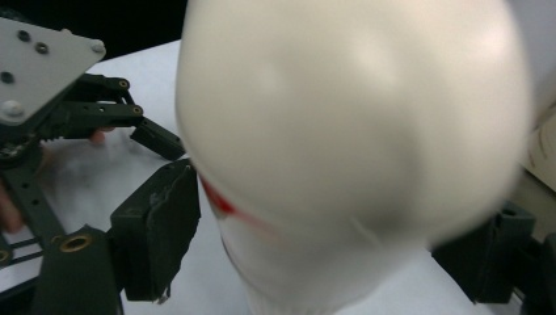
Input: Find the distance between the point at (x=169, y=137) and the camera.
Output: 224 mm
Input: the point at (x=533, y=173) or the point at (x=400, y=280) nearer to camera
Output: the point at (x=533, y=173)
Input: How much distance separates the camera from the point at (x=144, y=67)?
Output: 317 mm
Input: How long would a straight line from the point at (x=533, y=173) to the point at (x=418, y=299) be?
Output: 98 mm
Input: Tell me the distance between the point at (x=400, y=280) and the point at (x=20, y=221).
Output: 225 mm
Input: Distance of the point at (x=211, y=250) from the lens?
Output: 198 mm
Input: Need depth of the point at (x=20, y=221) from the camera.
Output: 149 mm
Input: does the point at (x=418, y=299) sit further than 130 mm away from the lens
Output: yes
